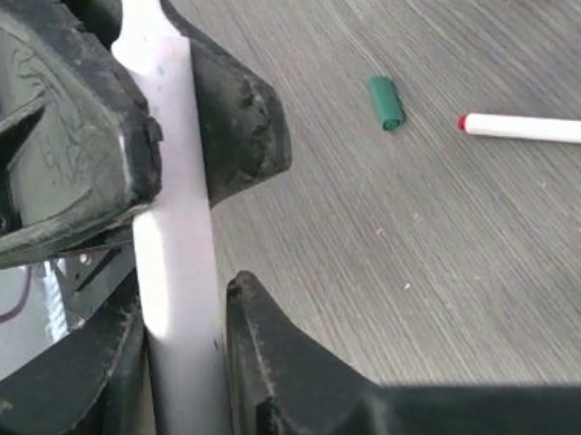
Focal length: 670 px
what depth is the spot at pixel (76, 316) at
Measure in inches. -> That's 21.5 inches.
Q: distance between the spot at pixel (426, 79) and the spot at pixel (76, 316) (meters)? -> Around 0.349 meters, point to point.
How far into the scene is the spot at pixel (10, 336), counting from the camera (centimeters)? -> I'd estimate 62.8 centimeters.
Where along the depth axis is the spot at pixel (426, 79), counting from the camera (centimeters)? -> I'd estimate 35.8 centimeters.
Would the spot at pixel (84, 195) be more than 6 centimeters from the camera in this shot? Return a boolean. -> True
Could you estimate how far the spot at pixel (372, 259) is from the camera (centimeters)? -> It's about 35.5 centimeters away.
